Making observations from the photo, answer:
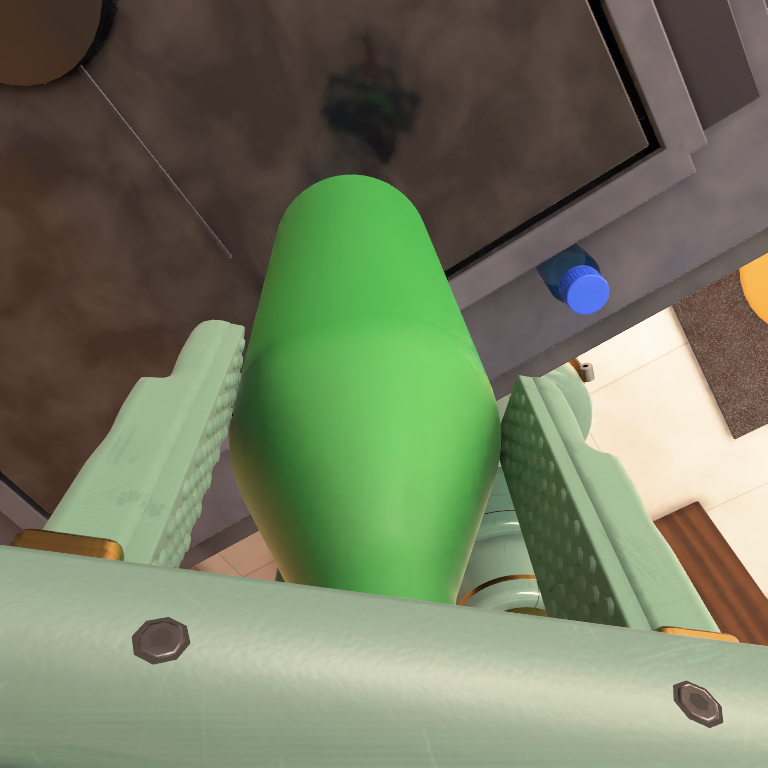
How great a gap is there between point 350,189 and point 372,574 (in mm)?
167

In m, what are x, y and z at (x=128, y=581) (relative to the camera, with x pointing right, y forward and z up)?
(-0.024, 0.061, -0.018)

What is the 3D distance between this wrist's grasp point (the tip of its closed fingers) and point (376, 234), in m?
0.058

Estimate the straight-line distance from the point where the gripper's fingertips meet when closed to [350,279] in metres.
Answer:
0.027

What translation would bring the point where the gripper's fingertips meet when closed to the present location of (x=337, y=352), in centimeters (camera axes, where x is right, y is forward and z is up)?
(-0.8, -2.2, 0.7)

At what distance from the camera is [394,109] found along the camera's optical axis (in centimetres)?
40.2

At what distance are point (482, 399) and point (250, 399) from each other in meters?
0.049

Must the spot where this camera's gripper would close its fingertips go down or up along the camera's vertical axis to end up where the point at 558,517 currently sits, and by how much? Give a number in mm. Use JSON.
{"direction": "down", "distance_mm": 23}

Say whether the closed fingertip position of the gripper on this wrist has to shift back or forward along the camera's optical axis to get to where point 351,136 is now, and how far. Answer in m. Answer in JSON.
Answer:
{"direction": "forward", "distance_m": 0.256}

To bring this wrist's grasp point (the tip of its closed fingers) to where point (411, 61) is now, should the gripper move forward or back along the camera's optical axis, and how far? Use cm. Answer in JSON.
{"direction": "forward", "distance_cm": 23.7}

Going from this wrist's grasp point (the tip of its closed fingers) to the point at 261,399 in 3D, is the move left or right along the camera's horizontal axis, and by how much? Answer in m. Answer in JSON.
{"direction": "left", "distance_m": 0.023}

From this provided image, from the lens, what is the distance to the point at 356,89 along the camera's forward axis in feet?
1.300

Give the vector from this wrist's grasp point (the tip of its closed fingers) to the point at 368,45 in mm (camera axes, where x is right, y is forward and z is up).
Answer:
(-7, 232, 202)

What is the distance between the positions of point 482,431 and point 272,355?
0.047m

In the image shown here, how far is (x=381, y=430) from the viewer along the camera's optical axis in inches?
4.69

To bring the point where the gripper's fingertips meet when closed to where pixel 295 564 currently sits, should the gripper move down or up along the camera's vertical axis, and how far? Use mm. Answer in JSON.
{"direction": "down", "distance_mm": 31}

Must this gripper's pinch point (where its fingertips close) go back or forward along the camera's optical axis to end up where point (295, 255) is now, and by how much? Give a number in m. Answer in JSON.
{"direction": "forward", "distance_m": 0.036}

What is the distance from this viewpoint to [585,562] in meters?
0.102

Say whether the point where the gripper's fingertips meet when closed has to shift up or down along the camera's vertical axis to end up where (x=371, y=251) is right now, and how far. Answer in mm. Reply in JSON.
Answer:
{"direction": "up", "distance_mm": 37}

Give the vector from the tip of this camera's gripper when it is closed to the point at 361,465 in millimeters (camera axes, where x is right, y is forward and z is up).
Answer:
(-2, -38, -14)
